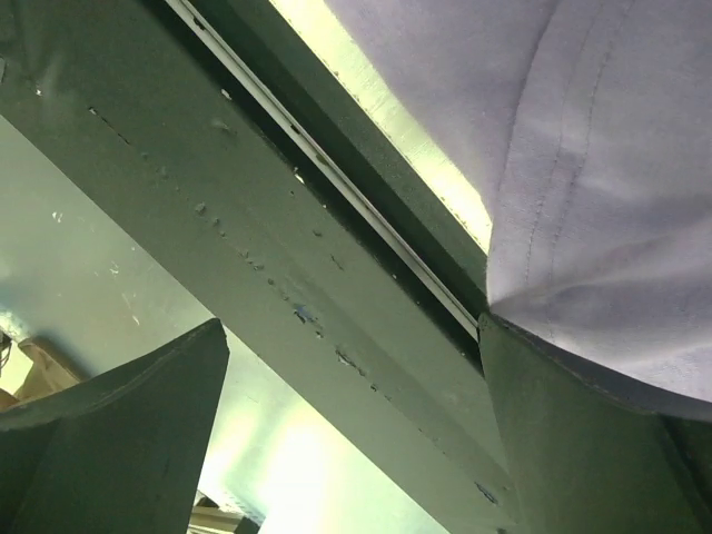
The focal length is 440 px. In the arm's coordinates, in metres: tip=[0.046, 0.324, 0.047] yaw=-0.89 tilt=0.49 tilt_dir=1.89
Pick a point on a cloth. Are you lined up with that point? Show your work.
Cloth: pixel (570, 106)
Where the gripper would land: (395, 259)
Error right in the image ≈ 0.047 m
Error up in the image ≈ 0.070 m
Image right, in the arm's axes = (cos(yaw), sin(yaw)) = (cos(-0.89), sin(-0.89)) = (0.629, -0.777)
Image up, in the arm's axes = (-sin(yaw), cos(yaw)) = (0.777, 0.629)
Move = error right * image right + error up * image up = 0.047 * (0.629, -0.777) + 0.070 * (0.777, 0.629) = (0.084, 0.008) m
Goal = tip + move = (0.046, 0.324) + (0.084, 0.008) = (0.130, 0.332) m
Distance to move = sqrt(0.084^2 + 0.008^2) = 0.084 m
Lined up (within 0.02 m)? 0.084 >= 0.02, so no
